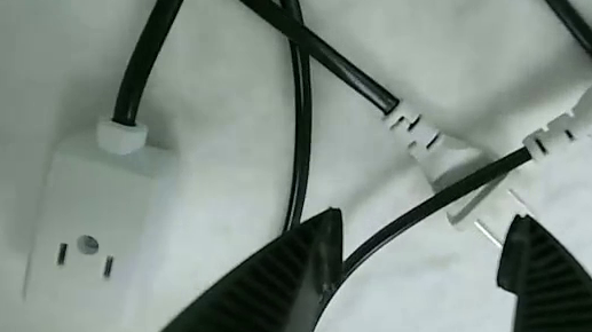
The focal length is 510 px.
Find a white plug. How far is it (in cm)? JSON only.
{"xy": [93, 263], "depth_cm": 13.1}
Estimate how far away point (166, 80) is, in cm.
13.8
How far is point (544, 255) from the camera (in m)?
0.109
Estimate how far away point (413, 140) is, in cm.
14.4
